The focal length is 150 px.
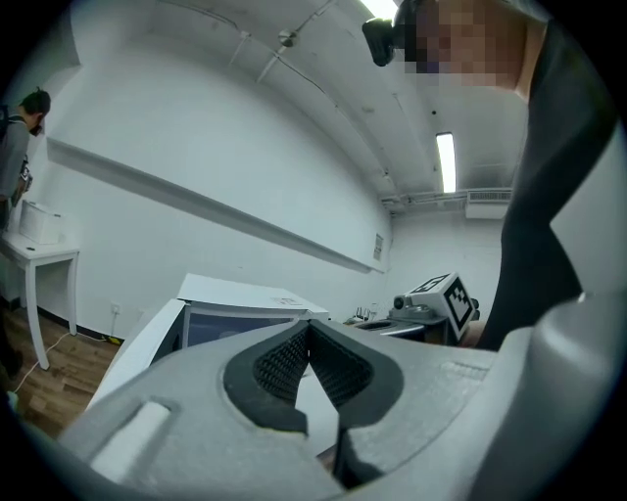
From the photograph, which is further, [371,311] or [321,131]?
[371,311]

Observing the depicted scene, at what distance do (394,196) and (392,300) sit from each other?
2.359 meters

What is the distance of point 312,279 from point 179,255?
1511 millimetres

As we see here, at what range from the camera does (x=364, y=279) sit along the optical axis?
2898mm

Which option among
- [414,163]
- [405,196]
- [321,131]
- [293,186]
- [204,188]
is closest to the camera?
[204,188]

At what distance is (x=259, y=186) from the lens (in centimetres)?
131.9

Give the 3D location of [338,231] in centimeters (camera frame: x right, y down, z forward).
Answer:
(39.4, -26.2, 212.3)

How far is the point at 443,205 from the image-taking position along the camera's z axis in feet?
8.880

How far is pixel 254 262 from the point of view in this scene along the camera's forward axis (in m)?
1.447

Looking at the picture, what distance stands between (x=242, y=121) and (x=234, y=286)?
1.576m

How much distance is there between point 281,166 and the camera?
145.6cm

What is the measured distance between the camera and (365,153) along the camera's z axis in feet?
6.682

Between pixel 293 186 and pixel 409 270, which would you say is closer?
pixel 293 186

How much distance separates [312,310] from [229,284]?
314 mm

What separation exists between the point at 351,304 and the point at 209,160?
292.7 cm

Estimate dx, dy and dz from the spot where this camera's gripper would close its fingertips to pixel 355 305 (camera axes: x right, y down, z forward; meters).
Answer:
(0.851, 1.061, 2.630)

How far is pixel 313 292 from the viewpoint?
1990 mm

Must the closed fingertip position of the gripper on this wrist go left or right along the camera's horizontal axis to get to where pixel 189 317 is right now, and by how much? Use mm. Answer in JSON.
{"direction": "left", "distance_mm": 270}

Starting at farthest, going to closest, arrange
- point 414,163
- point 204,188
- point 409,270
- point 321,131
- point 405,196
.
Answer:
point 409,270 → point 405,196 → point 414,163 → point 321,131 → point 204,188

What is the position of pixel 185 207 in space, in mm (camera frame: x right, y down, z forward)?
(-1060, -350, 1004)

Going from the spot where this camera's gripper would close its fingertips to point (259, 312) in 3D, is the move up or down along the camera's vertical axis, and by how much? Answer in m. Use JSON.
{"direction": "down", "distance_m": 0.109}

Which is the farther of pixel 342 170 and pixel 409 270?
pixel 409 270

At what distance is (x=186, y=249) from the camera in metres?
1.035

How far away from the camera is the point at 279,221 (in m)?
1.493

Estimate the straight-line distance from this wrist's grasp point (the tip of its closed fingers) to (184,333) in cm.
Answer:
33.0

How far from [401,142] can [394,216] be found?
6.998ft

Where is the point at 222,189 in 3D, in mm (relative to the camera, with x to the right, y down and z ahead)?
(-756, -514, 1106)
